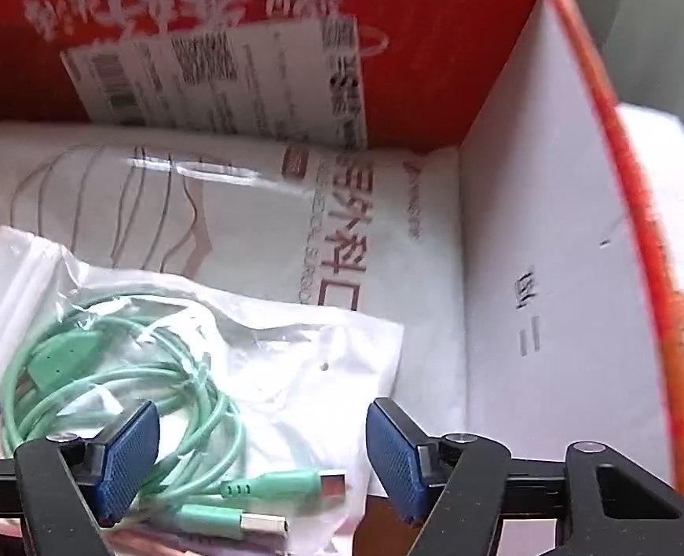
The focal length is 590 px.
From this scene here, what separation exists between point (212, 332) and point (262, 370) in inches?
0.83

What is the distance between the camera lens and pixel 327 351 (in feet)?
0.628

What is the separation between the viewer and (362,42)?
0.215 m

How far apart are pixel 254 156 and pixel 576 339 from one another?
0.452 ft

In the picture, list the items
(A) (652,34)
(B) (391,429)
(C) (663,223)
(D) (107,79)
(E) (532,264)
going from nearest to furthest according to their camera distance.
(B) (391,429) < (E) (532,264) < (D) (107,79) < (C) (663,223) < (A) (652,34)

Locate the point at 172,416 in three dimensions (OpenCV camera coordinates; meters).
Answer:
(-0.052, 0.043, 0.173)

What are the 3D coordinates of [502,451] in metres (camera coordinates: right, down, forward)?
(0.030, 0.032, 0.102)

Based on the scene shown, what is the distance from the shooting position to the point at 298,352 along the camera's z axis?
0.191 meters

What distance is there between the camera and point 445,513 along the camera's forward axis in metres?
0.079

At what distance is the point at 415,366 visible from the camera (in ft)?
0.646

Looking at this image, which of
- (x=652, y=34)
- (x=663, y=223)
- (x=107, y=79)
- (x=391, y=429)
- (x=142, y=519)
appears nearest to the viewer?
(x=391, y=429)

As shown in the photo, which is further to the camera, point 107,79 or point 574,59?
point 107,79

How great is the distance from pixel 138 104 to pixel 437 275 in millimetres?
150

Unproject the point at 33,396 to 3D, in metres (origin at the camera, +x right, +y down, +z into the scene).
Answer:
(-0.099, 0.039, 0.169)

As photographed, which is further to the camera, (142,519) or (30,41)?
(30,41)

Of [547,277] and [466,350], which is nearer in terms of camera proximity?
[547,277]

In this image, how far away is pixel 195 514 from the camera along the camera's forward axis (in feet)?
0.503

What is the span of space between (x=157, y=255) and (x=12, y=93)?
123 mm

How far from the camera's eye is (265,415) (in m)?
0.178

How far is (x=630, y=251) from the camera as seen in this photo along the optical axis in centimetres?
13.1

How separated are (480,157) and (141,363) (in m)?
0.152

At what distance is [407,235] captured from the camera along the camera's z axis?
215mm

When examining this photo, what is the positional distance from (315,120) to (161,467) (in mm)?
159
